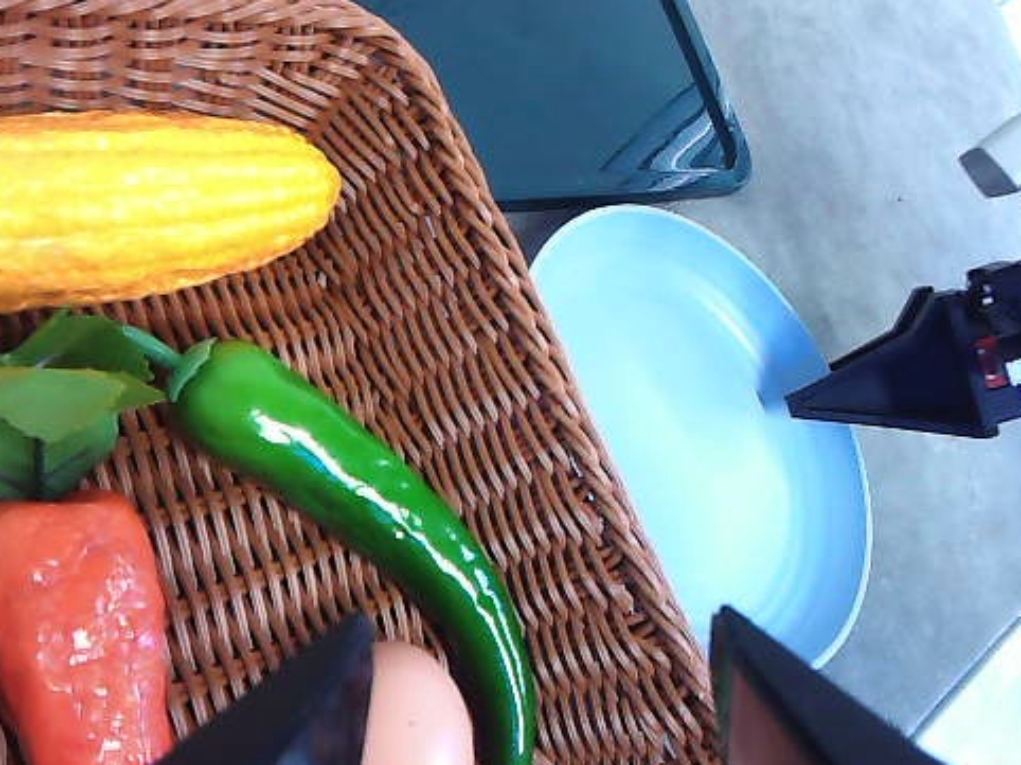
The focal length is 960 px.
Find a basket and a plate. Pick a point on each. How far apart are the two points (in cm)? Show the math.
Basket: at (407, 308), depth ≈ 30.8 cm
Plate: at (689, 350), depth ≈ 43.9 cm
Difference in the image plane ≈ 10.9 cm
Depth difference = 43.9 − 30.8 = 13.1 cm
Straight-line distance = √(difference in the image plane² + depth difference²) = √(10.9² + 13.1²) = 17.0 cm
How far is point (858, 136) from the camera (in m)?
0.637
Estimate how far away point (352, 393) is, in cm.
30.7
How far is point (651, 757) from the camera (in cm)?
29.0
